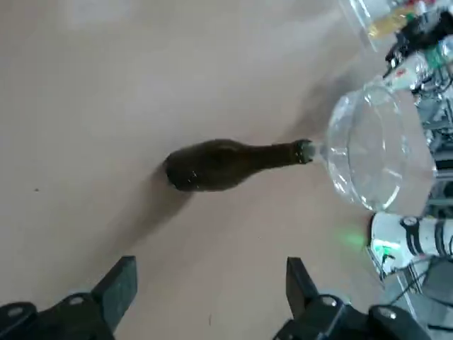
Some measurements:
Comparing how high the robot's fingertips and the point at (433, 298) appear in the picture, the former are higher.
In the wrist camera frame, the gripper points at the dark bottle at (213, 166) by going up.
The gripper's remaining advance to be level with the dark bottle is 26.0 cm.
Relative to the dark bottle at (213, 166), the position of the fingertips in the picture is lower.
